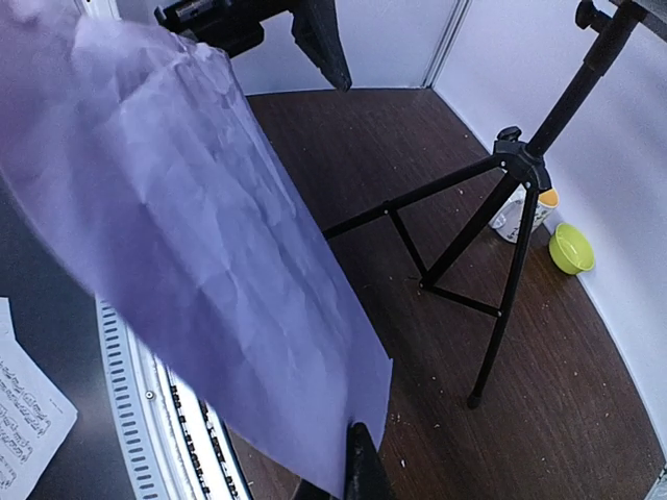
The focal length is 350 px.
[INFO] the point at [315, 470] depth value: 65 millimeters
[INFO] sensor-to-point at [402, 302] distance: 504 millimeters
[INFO] measured depth of the point at [583, 20]: 200 millimeters
[INFO] camera range to the point at [78, 400]: 320 millimeters
[INFO] the point at [586, 386] depth: 485 millimeters
